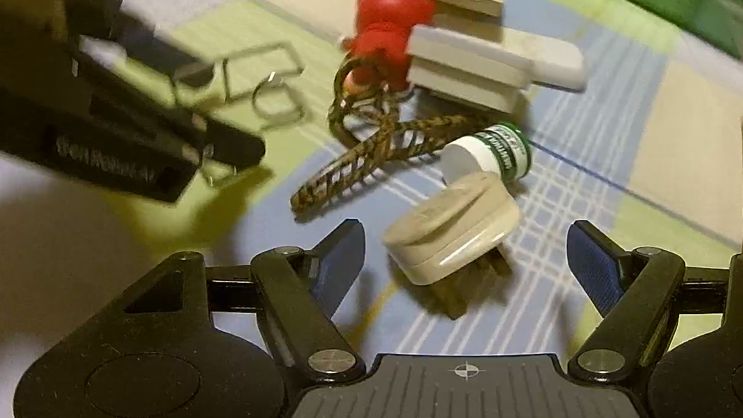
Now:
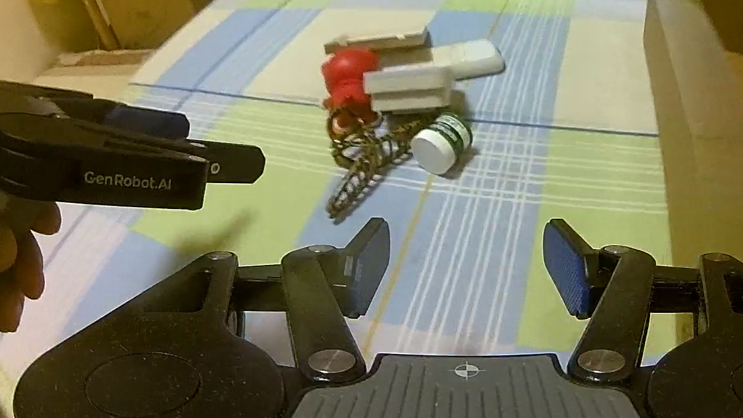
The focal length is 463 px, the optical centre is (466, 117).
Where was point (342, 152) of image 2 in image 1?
[342, 118]
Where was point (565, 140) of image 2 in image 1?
[638, 215]
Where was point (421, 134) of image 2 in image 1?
[465, 141]
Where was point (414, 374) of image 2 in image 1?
on the gripper
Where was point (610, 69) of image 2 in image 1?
[703, 141]
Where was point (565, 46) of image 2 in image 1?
[657, 90]
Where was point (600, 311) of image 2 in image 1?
on the gripper
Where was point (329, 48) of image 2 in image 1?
out of view
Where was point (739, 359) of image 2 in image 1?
on the gripper
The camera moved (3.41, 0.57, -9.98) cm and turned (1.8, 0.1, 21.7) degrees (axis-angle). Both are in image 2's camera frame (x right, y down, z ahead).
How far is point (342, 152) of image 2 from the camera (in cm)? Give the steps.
Same point in image 1: (342, 118)
Lens distortion: small
With the camera's turn undone = (342, 118) rotated by (-1.8, -0.1, -21.7) degrees = (353, 178)
Shift in y = 178 - 152 = 26 px
Pixels from centre = 178 - 117 = 61 px
Depth = (focal length × move down - pixels from centre × move ahead) / shift = (463 × 0.57 - 61 × (-9.98)) / 26 = (263.91 - (-608.78)) / 26 = 872.69 / 26 = 33.6 cm
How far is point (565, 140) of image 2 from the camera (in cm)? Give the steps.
Same point in image 1: (638, 215)
Lens distortion: too large to triangulate
Depth ≈ 33.1 cm
